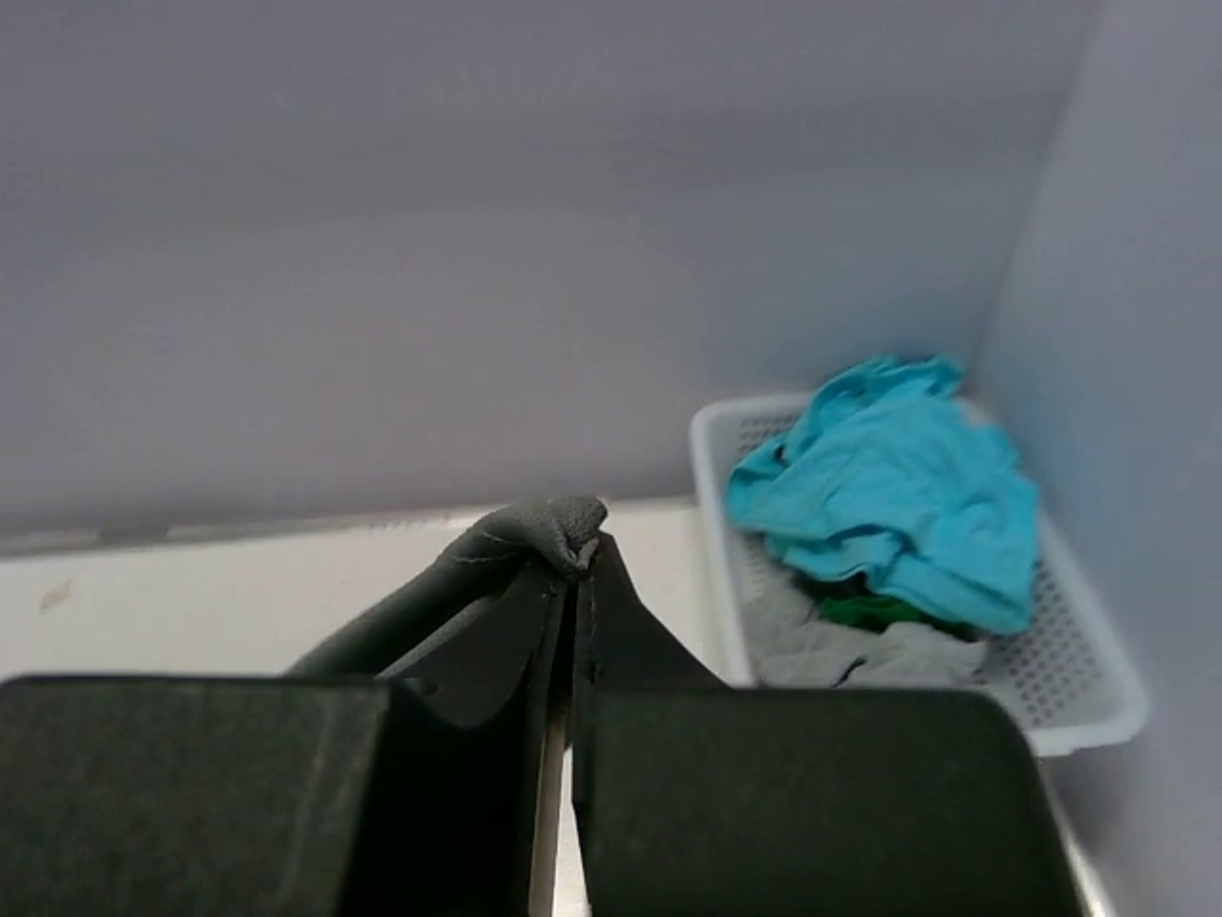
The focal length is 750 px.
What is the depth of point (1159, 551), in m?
0.461
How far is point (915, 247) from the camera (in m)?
0.589
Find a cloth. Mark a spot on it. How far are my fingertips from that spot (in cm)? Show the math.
Where the fingertips would meet: pixel (579, 553), depth: about 14.9 cm
Cloth: pixel (884, 486), depth: about 58.7 cm
Forward = object depth - fingertip depth = 58.7 - 14.9 = 43.8 cm
Right of the fingertips: about 22.1 cm
Down from the fingertips: about -0.4 cm
Total distance = sqrt(forward^2 + right^2 + down^2) = sqrt(43.8^2 + 22.1^2 + (-0.4)^2) = 49.1 cm
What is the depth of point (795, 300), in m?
0.621
